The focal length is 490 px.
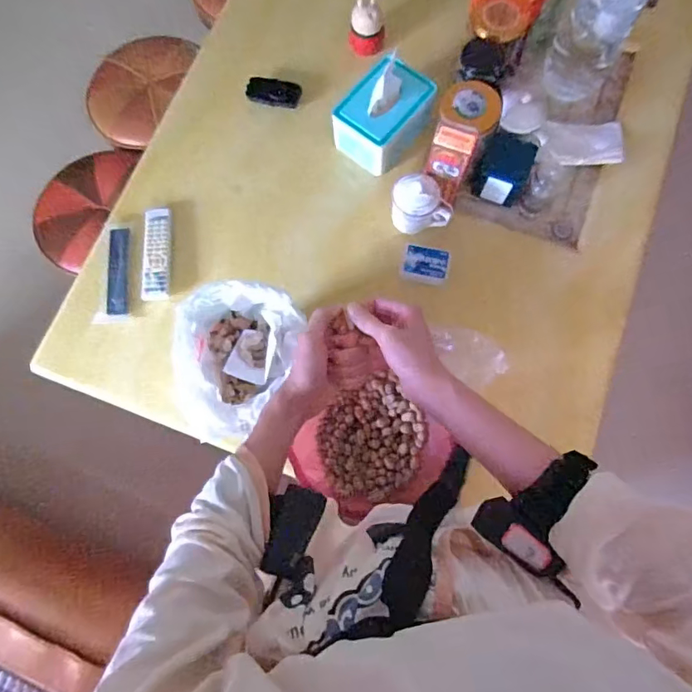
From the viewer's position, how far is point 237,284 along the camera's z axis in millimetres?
735

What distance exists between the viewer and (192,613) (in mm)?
323

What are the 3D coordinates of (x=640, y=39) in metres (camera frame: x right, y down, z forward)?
(0.643, -0.670, 1.074)

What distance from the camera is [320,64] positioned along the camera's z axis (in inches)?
40.57

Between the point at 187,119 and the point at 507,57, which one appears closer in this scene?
the point at 507,57

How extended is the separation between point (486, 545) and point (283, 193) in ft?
2.480

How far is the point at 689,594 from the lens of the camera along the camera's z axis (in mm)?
316

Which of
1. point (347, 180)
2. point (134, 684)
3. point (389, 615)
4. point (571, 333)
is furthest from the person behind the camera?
point (347, 180)

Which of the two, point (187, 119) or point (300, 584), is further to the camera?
point (187, 119)

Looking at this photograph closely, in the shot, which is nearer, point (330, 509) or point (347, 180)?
point (330, 509)

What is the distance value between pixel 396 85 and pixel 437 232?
0.912 feet

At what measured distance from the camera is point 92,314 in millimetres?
907

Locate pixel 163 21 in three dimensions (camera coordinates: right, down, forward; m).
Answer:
(-0.801, -1.423, 2.151)

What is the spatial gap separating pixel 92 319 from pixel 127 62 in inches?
30.93

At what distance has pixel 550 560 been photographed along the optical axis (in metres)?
0.381

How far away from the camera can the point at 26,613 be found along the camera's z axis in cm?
93.1

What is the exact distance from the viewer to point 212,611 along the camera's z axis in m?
0.333

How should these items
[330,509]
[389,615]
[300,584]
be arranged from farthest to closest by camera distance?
[330,509], [300,584], [389,615]

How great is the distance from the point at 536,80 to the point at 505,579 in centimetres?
98.9

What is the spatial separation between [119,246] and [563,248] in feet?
2.776

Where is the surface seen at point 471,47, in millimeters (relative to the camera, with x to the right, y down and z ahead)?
(222, -528, 869)

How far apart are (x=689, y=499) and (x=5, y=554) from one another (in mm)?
1488

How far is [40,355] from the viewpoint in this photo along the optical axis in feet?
2.953
